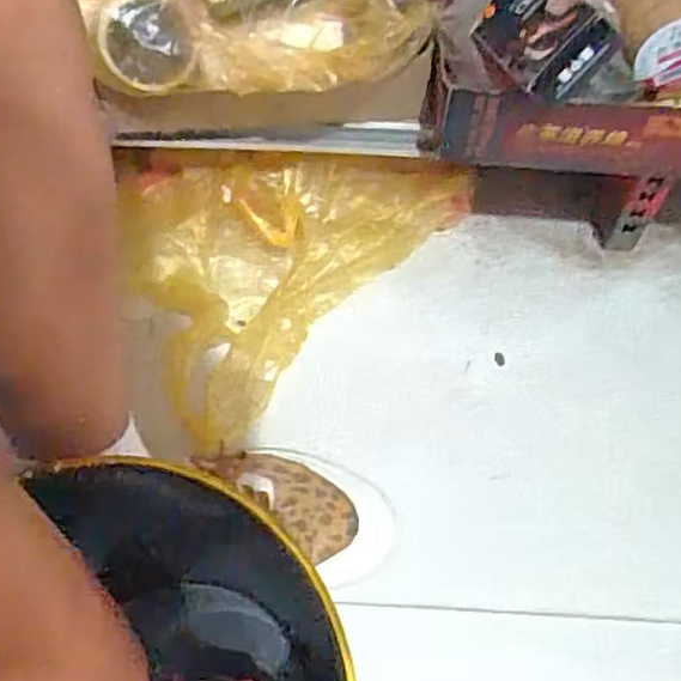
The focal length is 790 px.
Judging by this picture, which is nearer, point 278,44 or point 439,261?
point 278,44

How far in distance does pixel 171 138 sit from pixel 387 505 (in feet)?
1.122

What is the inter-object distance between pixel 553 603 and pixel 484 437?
0.139m

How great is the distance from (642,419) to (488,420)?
13.0cm

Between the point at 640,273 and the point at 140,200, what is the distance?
18.56 inches

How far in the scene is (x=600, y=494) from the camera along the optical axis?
0.654 meters

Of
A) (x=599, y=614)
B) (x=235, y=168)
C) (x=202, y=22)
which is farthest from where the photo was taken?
(x=235, y=168)

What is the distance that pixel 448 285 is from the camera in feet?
2.393

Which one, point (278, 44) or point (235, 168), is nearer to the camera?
point (278, 44)

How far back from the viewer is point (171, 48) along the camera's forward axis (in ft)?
1.617

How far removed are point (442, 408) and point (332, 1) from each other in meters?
0.348

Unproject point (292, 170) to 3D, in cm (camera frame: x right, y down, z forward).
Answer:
(-4.2, -15.0, 68.5)

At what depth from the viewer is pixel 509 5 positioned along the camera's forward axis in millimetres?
511

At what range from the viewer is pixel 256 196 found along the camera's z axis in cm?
69.5

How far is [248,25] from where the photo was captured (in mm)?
493

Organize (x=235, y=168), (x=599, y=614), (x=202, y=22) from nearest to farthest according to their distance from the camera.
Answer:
(x=202, y=22) < (x=599, y=614) < (x=235, y=168)

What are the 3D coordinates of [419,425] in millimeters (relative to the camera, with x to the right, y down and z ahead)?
(68, 72, 678)

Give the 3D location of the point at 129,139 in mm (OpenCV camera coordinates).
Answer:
(-168, -161, 619)

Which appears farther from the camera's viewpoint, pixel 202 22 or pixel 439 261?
pixel 439 261

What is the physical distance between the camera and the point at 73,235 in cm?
37.3

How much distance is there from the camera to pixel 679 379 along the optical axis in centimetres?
69.0

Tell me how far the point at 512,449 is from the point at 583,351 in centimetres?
11.4

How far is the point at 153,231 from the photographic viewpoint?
0.722m
